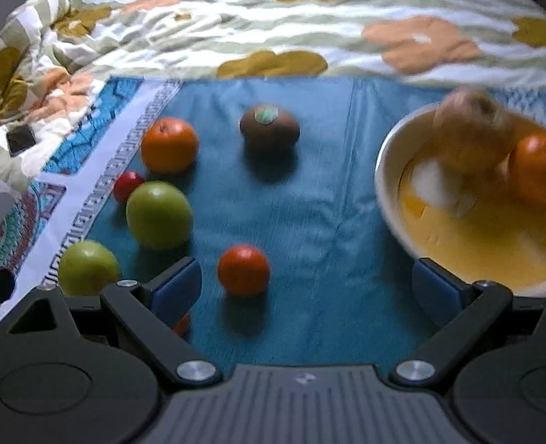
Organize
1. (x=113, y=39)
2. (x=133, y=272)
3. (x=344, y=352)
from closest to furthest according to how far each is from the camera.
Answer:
(x=344, y=352) → (x=133, y=272) → (x=113, y=39)

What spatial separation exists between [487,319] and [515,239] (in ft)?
0.739

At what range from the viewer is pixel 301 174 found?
1.088 ft

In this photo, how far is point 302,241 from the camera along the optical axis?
290 millimetres

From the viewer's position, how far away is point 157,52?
3.099ft

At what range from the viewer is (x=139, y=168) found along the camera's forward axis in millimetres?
372

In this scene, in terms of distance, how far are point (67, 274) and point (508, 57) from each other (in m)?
0.939

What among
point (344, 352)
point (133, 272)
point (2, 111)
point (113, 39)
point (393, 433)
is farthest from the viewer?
point (113, 39)

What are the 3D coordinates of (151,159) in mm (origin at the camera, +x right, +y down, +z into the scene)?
(-115, -56, 336)

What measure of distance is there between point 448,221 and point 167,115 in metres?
0.328

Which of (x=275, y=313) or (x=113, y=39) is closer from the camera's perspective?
(x=275, y=313)

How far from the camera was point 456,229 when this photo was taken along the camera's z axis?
0.870 feet

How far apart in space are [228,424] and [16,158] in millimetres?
938

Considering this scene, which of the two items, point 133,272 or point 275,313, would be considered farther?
point 133,272

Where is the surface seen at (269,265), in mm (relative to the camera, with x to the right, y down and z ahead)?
(-3, 33, 283)

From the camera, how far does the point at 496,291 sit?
3.29 inches

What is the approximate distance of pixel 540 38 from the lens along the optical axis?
2.309 feet

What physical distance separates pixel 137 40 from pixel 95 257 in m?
0.980

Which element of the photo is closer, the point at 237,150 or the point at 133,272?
the point at 133,272

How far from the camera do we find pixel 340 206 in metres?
0.303

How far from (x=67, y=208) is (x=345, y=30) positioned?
779 millimetres

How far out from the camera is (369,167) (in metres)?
0.322

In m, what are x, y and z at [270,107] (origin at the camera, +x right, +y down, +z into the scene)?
(-0.003, -0.108, 0.342)
